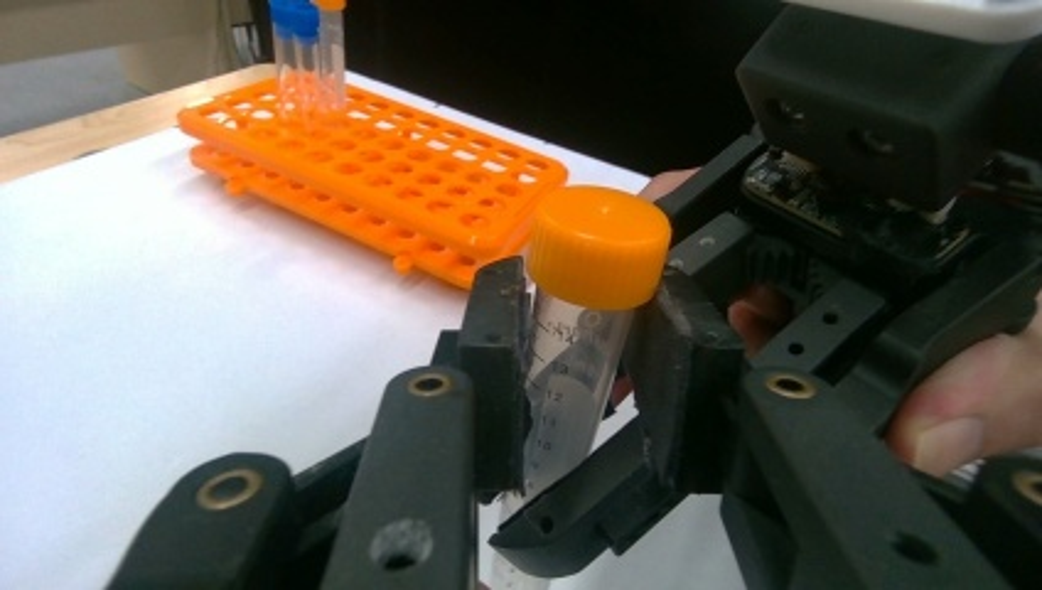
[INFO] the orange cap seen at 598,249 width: 2.2 centimeters
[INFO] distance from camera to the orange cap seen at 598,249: 8.2 centimeters
